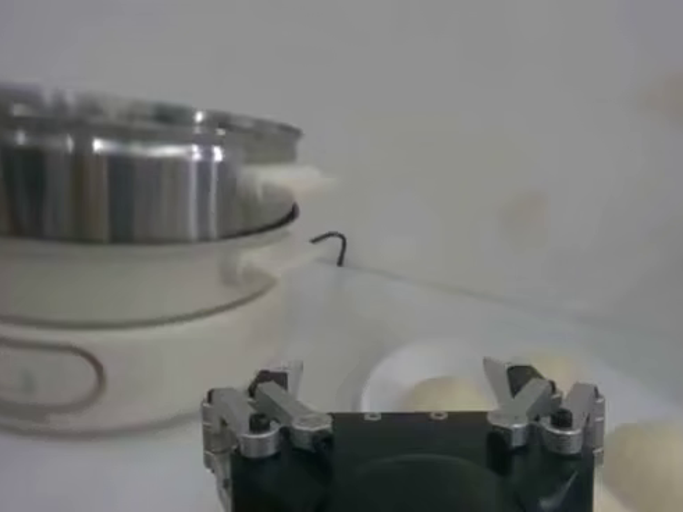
Which is the far one, the steamed baozi at (662, 461) or the surface at (386, 177)? Use a full sentence.
From the camera's viewpoint, the farther of the steamed baozi at (662, 461) and the surface at (386, 177) is the surface at (386, 177).
Give the 3D distance separating the steamed baozi at (662, 461) and the steamer at (92, 280). Use a full sentence.
Measured point to point, the steamed baozi at (662, 461) and the steamer at (92, 280) are 42.0cm apart.
Say whether the steamer at (92, 280) is located less than 65cm from the camera that shot this. Return a boolean.
true
The white plate at (384, 373) is how far from the camera? Use a full sentence.
The white plate at (384, 373) lies at roughly 41.9cm from the camera.
Which is closer to the camera if you compare the surface at (360, 210) and the surface at (178, 398)? Use a full sentence.
Of the surface at (360, 210) and the surface at (178, 398), the camera is closer to the surface at (178, 398).
Given the surface at (612, 131) and the surface at (173, 171), return the one farther from the camera. Use a full sentence.
Of the surface at (612, 131) and the surface at (173, 171), the one sitting further away is the surface at (612, 131).
What's the camera's distance to the surface at (469, 39)? Use a full sentence.
The surface at (469, 39) sits 58.6cm from the camera.
What's the z-distance of the surface at (536, 112) from the camera? Use a full sentence.
The surface at (536, 112) has a depth from the camera of 58.8cm.
